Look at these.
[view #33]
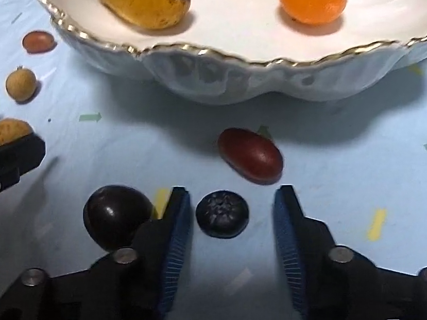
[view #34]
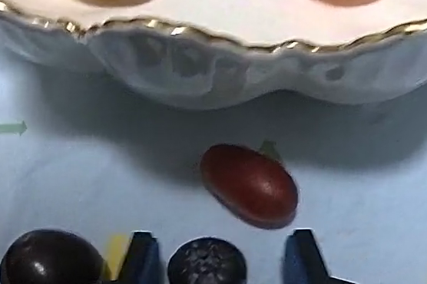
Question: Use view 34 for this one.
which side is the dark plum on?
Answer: left

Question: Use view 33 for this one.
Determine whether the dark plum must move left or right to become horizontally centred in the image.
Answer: right

